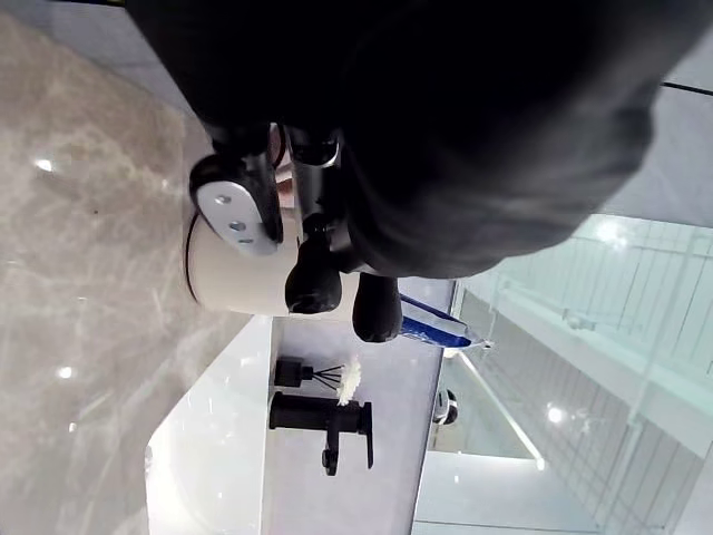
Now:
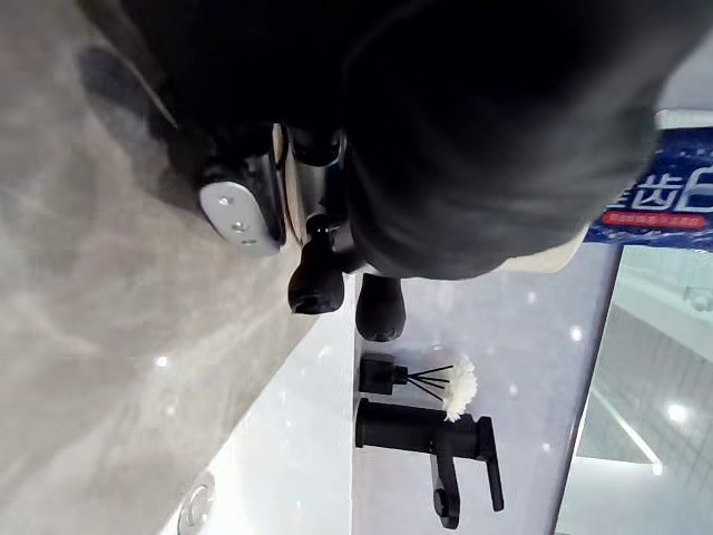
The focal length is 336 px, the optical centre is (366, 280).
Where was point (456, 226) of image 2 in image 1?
on the gripper
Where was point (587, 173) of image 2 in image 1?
on the gripper
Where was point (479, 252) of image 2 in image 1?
on the gripper
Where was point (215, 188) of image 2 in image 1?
moved
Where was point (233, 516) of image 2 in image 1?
[168, 483]
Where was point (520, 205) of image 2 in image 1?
on the gripper
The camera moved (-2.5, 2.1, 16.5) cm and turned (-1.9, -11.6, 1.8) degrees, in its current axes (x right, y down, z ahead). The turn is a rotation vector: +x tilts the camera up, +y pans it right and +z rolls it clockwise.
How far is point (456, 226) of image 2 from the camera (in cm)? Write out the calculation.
Match in image 1: it moves with the camera, so can't triangulate
Estimated depth ≈ 6.7 cm
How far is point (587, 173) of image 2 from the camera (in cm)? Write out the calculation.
Match in image 1: it moves with the camera, so can't triangulate
Estimated depth ≈ 5.3 cm
